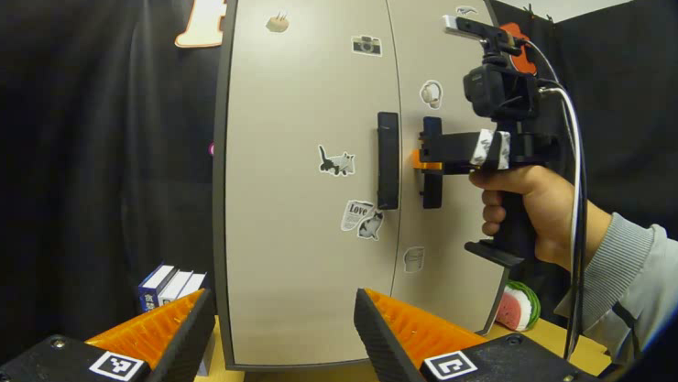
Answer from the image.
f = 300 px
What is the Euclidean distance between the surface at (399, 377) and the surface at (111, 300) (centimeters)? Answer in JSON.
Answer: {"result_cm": 83}
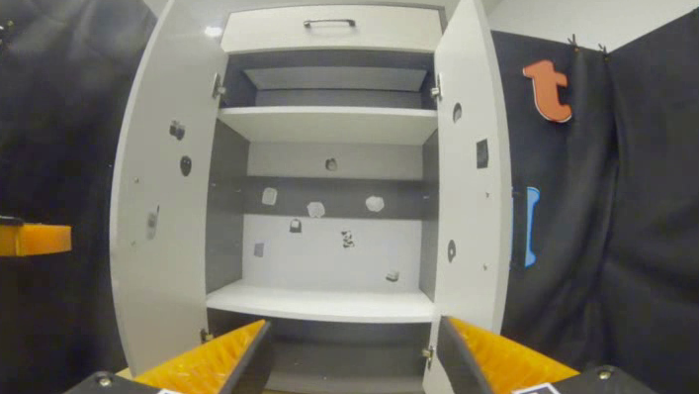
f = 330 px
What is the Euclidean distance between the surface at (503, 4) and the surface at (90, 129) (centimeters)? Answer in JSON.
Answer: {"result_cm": 289}
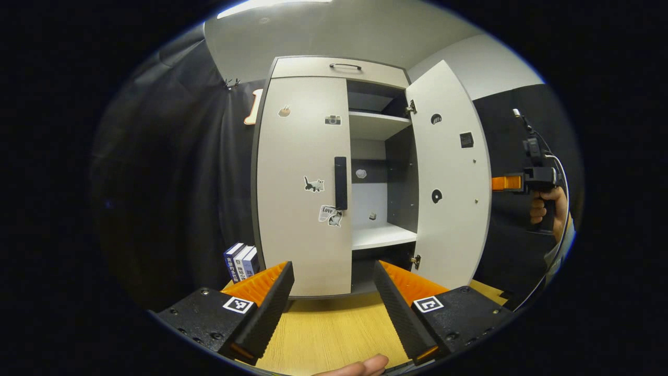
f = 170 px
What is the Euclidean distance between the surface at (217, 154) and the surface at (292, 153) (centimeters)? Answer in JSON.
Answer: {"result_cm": 64}
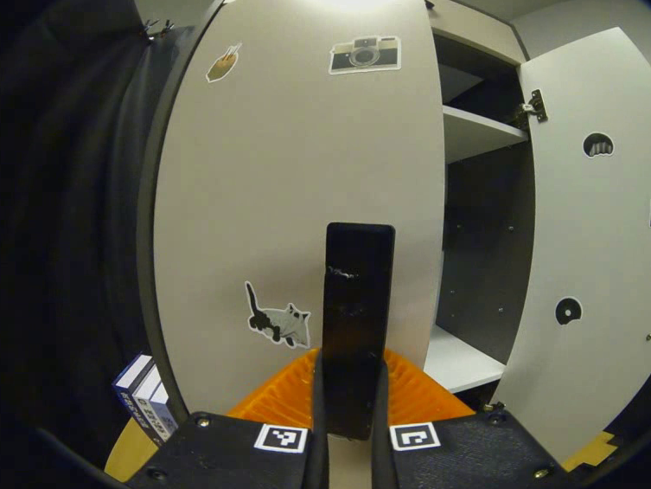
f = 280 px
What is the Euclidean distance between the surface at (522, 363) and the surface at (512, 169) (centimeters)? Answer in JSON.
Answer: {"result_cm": 34}
